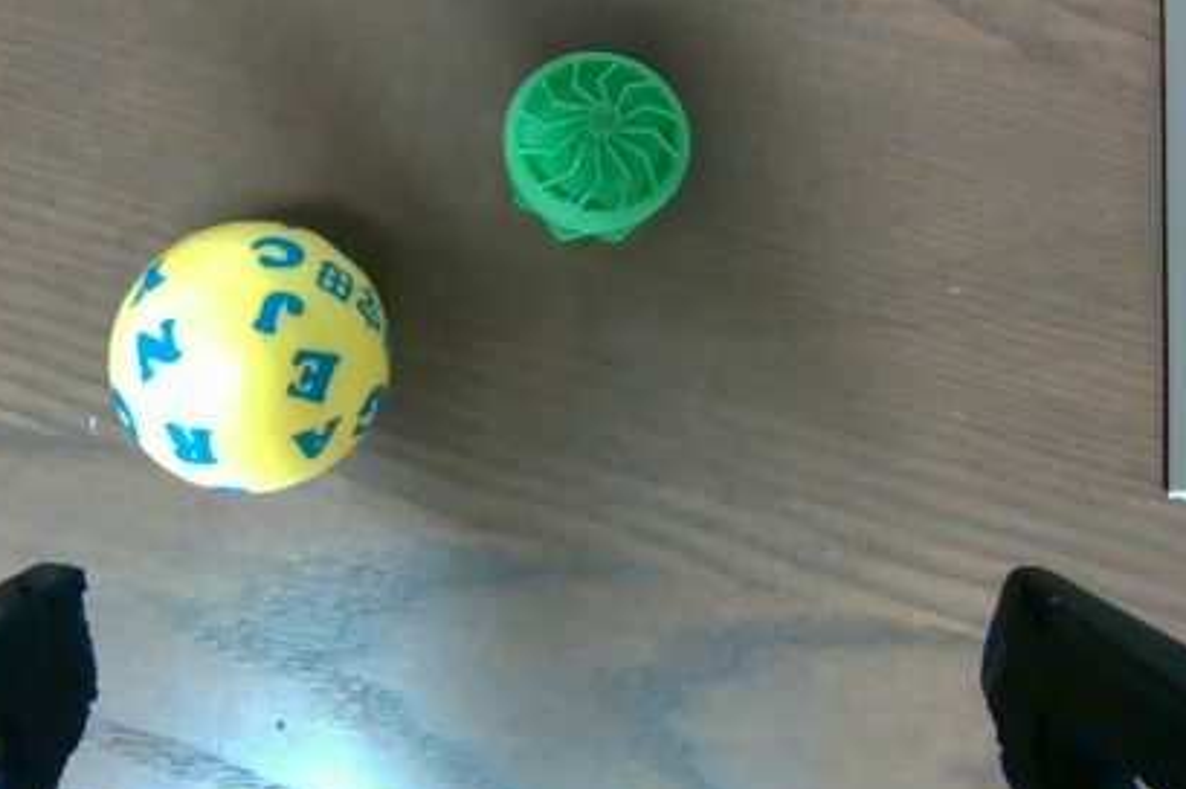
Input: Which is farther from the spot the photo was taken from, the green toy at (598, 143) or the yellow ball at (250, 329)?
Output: the green toy
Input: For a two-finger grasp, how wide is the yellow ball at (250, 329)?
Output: 6.1 centimeters
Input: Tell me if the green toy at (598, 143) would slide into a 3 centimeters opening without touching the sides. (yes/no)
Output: no
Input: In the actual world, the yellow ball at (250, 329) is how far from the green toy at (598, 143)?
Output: 10.7 centimeters
